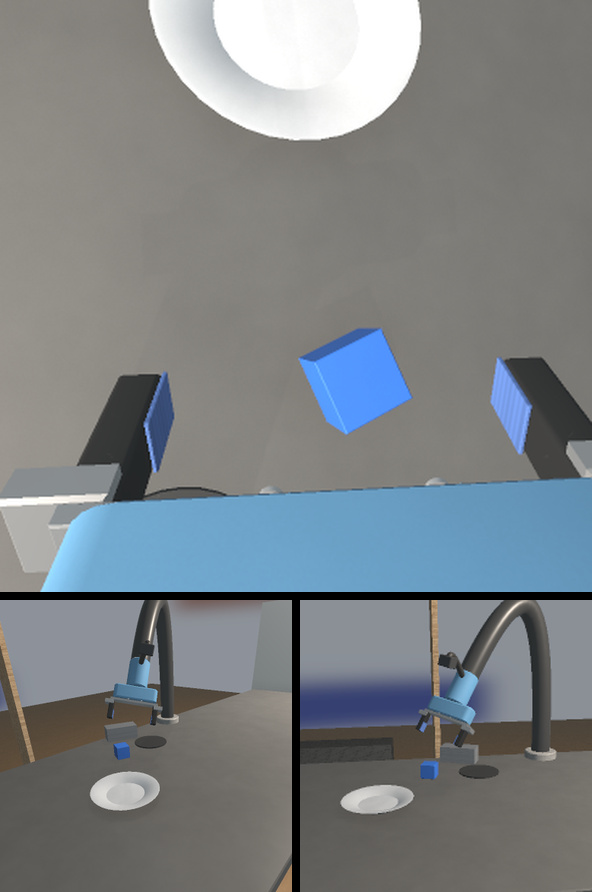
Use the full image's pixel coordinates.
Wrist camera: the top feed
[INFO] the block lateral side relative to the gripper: right
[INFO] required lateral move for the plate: left
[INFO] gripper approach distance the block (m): 0.060
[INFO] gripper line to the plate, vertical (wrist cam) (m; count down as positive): -0.110
